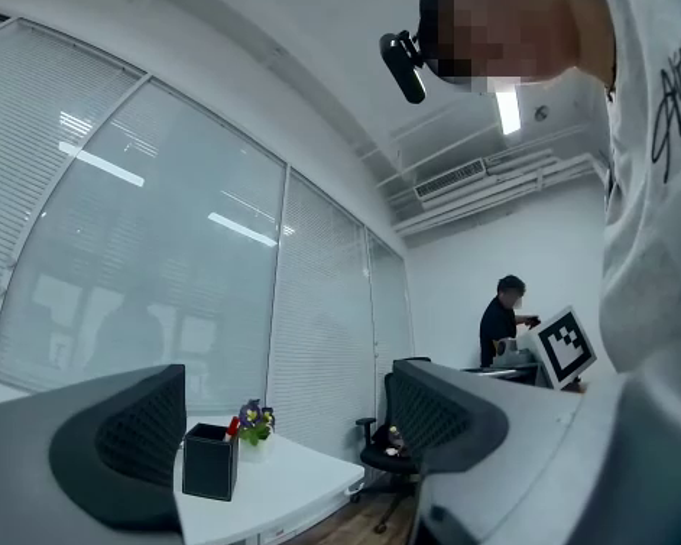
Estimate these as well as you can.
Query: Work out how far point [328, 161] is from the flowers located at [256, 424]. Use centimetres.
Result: ~214.6cm
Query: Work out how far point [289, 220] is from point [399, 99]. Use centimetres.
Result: ~191.3cm
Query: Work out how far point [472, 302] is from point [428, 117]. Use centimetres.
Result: ~229.0cm
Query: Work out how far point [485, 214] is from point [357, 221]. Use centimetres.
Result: ~208.7cm
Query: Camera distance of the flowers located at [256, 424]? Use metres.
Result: Depth: 0.419m.
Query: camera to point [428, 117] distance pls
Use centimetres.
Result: About 218.1cm from the camera.
